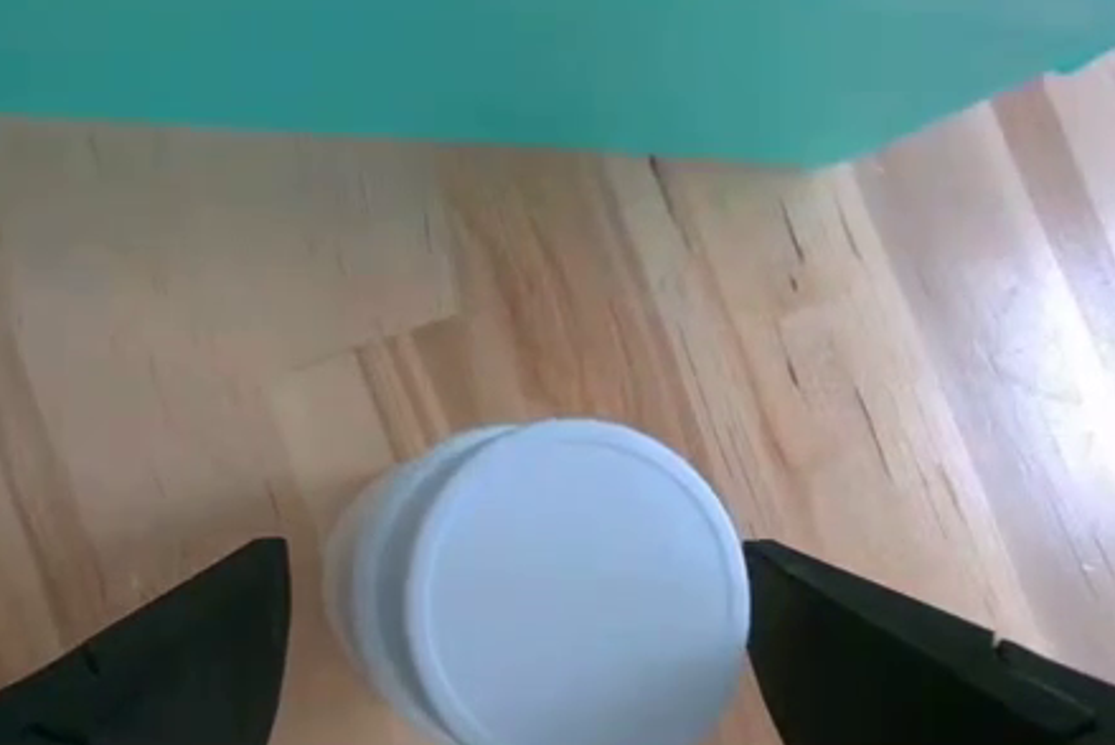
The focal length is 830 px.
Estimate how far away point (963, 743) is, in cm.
6.8
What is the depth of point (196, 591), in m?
0.090
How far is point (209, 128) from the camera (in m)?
0.146
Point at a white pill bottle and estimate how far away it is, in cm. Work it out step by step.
Location: (547, 593)
Edge pixels: (452, 743), (644, 434)
Apparent span = √((644 − 452)² + (743 − 434)²) = 364 px
True span ≈ 3.6 cm
Distance = focal length × true span ÷ apparent span = 830 × 3.6 ÷ 364 = 8.2 cm
